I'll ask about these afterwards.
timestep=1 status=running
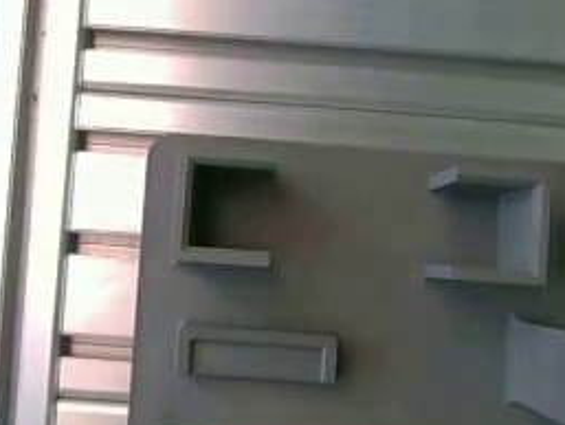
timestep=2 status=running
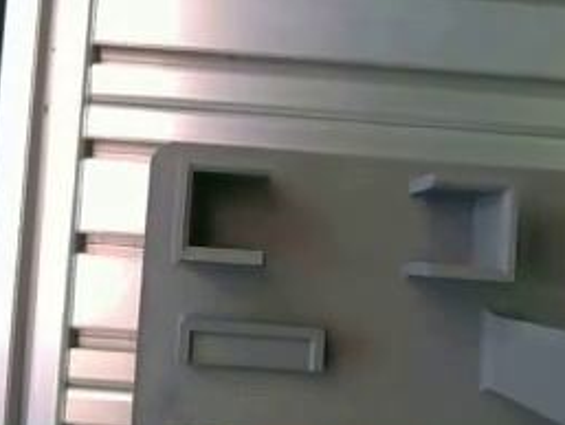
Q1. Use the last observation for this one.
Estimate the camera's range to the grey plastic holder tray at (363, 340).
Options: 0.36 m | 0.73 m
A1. 0.36 m

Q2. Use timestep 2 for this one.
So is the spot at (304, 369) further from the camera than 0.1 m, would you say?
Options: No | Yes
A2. Yes

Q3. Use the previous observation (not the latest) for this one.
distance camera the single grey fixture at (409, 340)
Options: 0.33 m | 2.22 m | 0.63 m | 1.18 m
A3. 0.33 m

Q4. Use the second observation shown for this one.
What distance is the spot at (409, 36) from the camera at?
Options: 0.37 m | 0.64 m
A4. 0.37 m

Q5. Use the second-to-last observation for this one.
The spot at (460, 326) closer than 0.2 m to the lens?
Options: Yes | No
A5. No

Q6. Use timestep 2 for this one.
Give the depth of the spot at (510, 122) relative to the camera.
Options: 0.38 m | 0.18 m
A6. 0.38 m

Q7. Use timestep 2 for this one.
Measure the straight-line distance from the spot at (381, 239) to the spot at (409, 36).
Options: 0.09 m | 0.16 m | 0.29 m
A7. 0.09 m

